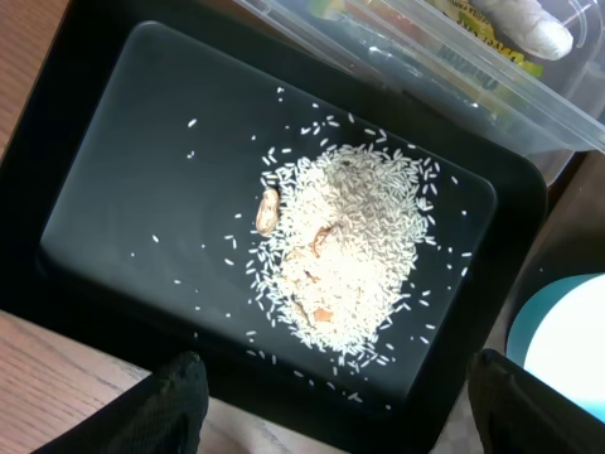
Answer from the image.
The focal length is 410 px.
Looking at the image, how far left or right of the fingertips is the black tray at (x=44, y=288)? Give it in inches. left: 6.8 inches
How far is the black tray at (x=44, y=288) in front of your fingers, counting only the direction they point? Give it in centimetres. 12.9 centimetres
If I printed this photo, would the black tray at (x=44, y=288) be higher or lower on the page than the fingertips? higher
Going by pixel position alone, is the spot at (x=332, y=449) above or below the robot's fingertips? below
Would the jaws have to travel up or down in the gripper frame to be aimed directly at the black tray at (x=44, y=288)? down
